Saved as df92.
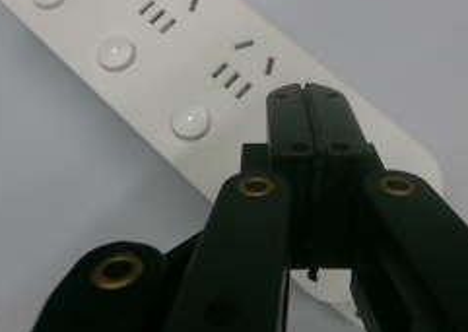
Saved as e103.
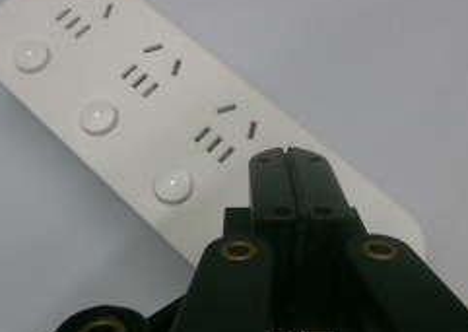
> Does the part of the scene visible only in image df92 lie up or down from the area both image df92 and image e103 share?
down
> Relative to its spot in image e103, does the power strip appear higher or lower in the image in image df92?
higher
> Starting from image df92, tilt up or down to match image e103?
up
